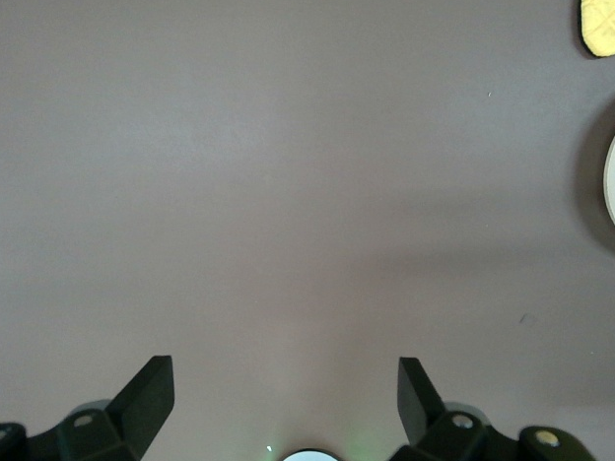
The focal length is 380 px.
The distance between the lens and the point at (238, 318) is 67 cm.
From the viewpoint of this photo, the point at (176, 298) is 67 cm away.
Of the pair the point at (463, 435) and the point at (598, 355), the one farther out is the point at (598, 355).
The point at (287, 109) lies at roughly 60 cm from the camera.
The distance from the camera to the point at (69, 397) is 71 cm.
From the lens, the point at (146, 211) is about 64 cm away.
Between the point at (176, 298) and the point at (463, 435), the distance is 63 cm.
